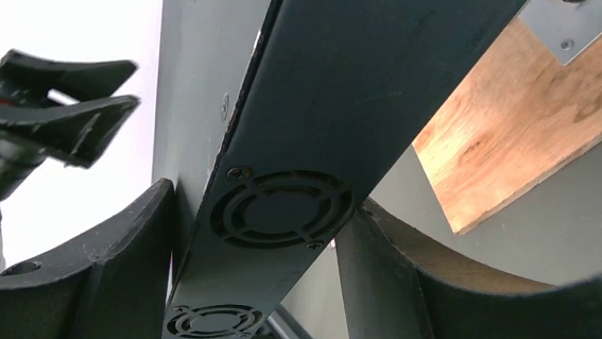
Tell me which way, left or right, the TCP should go for the brown wooden board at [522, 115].
right
how far in front of the tool tip is the brown wooden board, along the approach
Report lengths in millimetres. No need to be exact. Leave out the unit.
155
